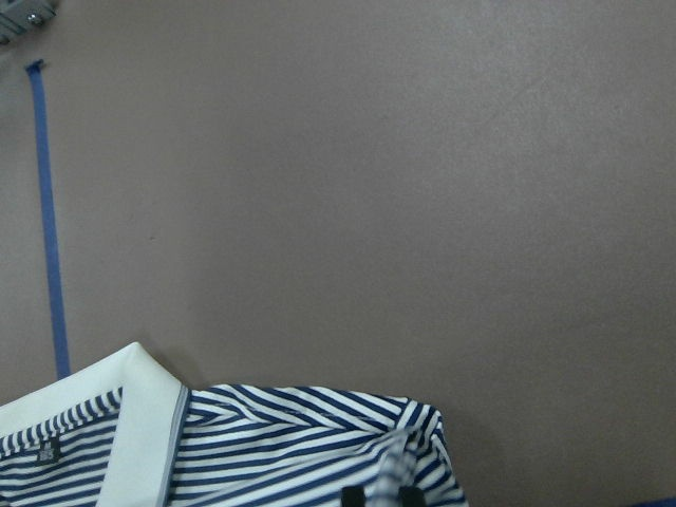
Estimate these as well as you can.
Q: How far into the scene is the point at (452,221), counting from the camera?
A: 23.2 centimeters
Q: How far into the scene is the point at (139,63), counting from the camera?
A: 31.8 centimeters
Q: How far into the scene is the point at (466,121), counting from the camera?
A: 24.0 centimeters
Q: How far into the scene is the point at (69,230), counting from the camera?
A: 30.8 centimeters
